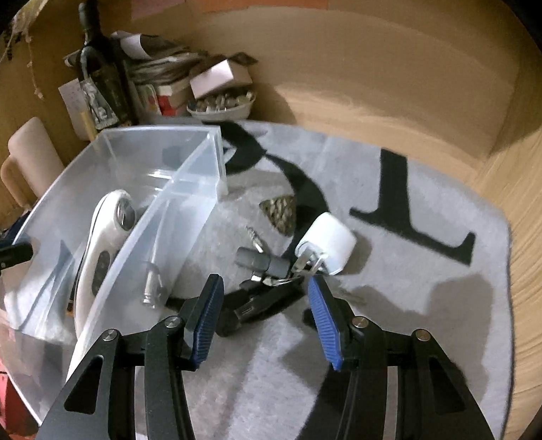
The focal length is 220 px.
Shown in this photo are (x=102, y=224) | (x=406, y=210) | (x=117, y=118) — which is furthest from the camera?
(x=117, y=118)

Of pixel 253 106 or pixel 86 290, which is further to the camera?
pixel 253 106

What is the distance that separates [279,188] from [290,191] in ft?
0.040

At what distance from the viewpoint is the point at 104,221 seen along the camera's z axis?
149mm

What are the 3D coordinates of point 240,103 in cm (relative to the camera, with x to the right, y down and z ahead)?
(-4.3, -17.1, 28.4)

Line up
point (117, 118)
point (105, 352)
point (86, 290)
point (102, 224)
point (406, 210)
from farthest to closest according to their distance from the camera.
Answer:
point (117, 118) > point (406, 210) > point (102, 224) > point (86, 290) > point (105, 352)

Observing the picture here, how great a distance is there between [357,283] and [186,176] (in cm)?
15.4

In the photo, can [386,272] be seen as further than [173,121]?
No

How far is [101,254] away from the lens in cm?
14.1

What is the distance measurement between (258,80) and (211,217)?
25.9 centimetres

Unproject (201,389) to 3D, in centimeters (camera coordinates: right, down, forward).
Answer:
(-4.6, 11.5, 11.0)

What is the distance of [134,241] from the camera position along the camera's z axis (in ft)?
0.330

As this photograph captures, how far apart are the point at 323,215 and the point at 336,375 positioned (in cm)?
11.8

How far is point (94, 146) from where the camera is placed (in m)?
0.180

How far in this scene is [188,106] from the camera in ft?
0.951

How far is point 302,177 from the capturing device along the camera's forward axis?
0.239m

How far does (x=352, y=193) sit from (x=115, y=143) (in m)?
0.278

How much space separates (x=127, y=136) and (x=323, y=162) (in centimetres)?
22.9

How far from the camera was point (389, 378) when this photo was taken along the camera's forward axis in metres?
0.111

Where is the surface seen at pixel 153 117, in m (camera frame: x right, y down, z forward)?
(-0.189, -0.168, 0.290)

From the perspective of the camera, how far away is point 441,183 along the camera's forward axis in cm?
23.1

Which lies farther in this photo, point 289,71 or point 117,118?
point 289,71

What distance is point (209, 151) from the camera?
0.164 m
